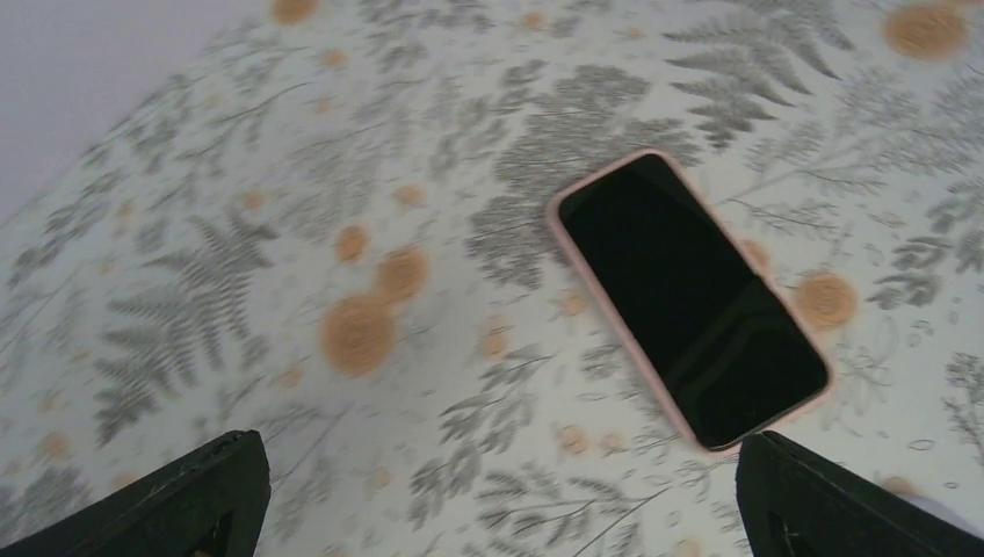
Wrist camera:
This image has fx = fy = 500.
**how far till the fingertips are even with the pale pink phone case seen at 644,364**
12.8cm.

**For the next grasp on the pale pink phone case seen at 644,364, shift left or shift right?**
Right.

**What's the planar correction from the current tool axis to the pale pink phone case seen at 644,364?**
6.8cm to the right, then 6.7cm down.

